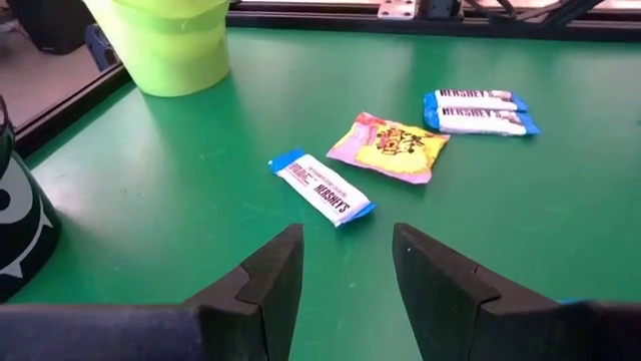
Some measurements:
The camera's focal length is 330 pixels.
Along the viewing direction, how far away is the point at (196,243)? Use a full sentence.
The point at (196,243) is at a depth of 219 mm.
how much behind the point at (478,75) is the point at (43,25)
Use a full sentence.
The point at (43,25) is farther from the camera than the point at (478,75) by 2229 mm.
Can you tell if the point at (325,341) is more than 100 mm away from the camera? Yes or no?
yes
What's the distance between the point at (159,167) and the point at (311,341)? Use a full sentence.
Measured in 3D, the distance from the point at (159,167) to the point at (311,341) is 197 mm.
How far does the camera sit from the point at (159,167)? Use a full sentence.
Relative to the camera, the point at (159,167) sits at a depth of 277 mm.
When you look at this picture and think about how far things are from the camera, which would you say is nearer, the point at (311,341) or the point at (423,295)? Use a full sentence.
In the comparison between the point at (311,341) and the point at (423,295), the closer to the camera is the point at (423,295).
